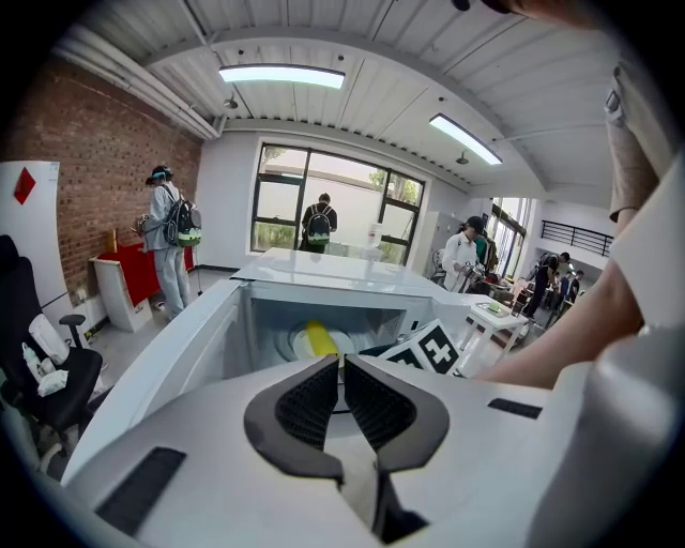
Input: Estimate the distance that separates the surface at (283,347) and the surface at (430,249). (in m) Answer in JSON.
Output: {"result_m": 3.4}
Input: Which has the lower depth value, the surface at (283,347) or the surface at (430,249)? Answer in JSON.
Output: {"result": "surface at (283,347)"}
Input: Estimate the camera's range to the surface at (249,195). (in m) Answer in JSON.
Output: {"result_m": 2.6}
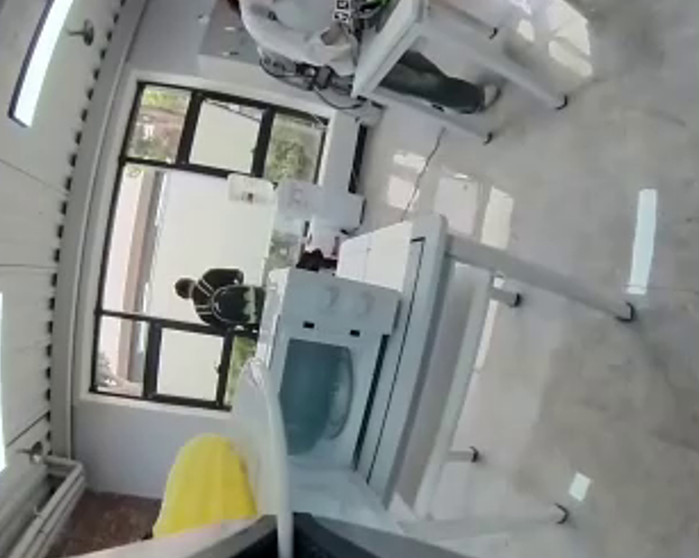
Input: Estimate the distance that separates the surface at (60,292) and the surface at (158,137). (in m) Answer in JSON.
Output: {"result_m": 1.9}
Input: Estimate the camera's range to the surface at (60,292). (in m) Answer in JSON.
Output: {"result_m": 2.7}
